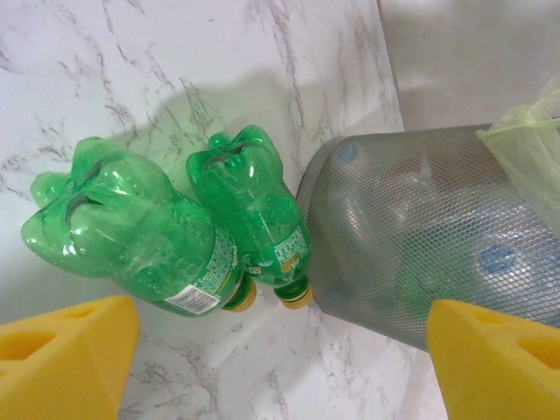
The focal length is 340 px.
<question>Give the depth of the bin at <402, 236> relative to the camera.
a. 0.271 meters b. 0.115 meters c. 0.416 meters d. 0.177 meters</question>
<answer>a.</answer>
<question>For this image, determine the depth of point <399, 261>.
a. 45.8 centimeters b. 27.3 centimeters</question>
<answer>b.</answer>
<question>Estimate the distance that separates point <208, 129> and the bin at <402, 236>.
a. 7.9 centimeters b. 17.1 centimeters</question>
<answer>b.</answer>
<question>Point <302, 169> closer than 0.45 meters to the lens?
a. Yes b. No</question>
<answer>a.</answer>
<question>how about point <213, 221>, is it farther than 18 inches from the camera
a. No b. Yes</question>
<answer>a.</answer>
